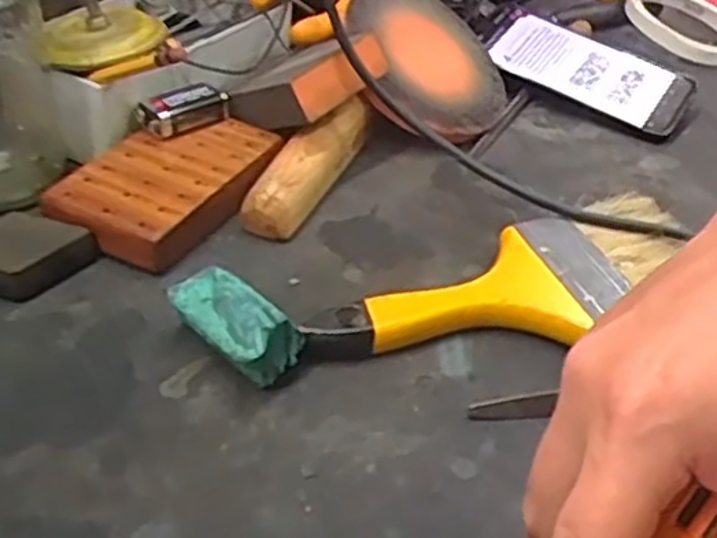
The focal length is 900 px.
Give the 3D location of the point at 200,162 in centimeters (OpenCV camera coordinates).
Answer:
(-8.9, -6.0, 51.2)

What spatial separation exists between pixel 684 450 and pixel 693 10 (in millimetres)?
665

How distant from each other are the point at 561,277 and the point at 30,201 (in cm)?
30.0

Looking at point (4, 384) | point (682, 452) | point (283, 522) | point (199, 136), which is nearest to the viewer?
point (682, 452)

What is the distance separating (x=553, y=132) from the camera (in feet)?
2.027

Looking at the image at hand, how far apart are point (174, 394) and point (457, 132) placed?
0.270 metres

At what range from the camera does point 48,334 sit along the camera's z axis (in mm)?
431

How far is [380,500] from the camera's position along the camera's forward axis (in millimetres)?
362

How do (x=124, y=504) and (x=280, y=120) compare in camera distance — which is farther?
(x=280, y=120)

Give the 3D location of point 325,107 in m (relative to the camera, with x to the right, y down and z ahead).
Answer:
(-0.019, -0.094, 0.525)

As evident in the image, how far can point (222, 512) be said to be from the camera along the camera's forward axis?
0.354 metres

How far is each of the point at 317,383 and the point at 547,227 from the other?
0.165m

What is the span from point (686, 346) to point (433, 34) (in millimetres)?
431

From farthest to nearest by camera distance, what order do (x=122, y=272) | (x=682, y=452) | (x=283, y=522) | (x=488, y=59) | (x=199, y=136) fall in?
(x=488, y=59), (x=199, y=136), (x=122, y=272), (x=283, y=522), (x=682, y=452)

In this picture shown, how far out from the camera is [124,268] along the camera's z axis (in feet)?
1.551

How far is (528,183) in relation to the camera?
1.869 feet

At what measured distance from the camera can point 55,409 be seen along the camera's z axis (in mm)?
393

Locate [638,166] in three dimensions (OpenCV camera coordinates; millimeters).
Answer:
(184, -67, 585)

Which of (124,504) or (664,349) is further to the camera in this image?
(124,504)

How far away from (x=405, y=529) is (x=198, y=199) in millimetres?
218

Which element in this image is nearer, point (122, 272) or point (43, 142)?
point (122, 272)

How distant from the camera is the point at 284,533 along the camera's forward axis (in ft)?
1.140

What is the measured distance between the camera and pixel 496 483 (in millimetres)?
371
